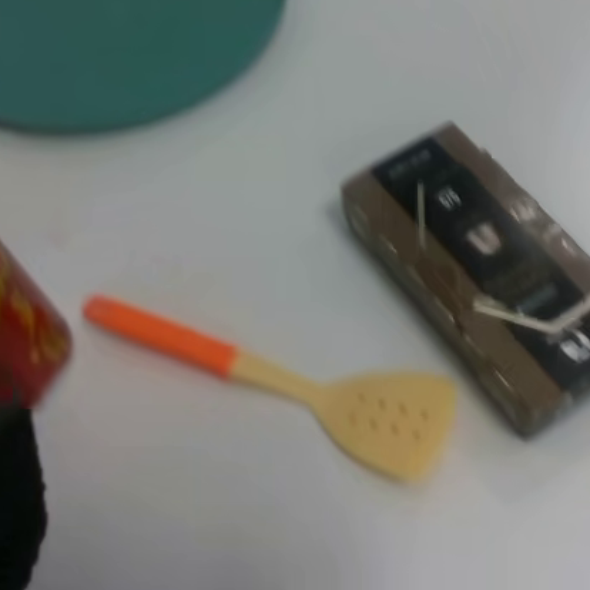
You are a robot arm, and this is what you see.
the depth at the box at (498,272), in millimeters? 380mm
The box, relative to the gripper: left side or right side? right
